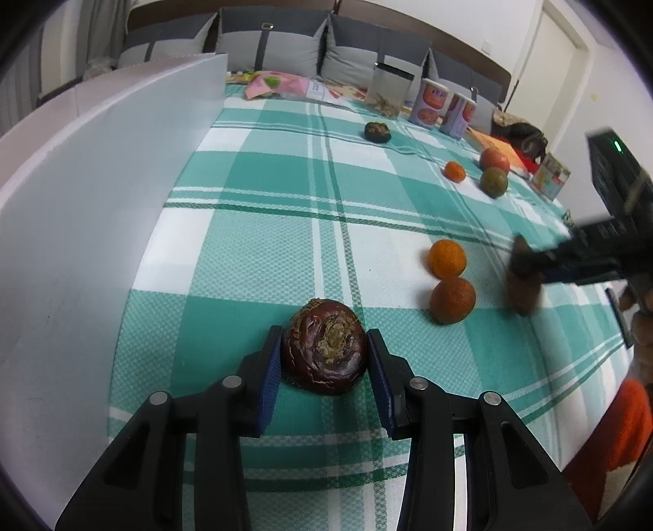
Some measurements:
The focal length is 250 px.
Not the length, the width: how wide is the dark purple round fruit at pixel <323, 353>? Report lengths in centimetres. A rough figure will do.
4cm
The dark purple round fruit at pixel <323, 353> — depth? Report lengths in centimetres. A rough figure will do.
10cm
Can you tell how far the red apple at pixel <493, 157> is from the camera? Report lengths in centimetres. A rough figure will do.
37cm
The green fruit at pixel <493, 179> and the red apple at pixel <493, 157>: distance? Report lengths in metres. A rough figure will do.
0.12m
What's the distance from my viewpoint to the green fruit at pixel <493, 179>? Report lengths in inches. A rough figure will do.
12in
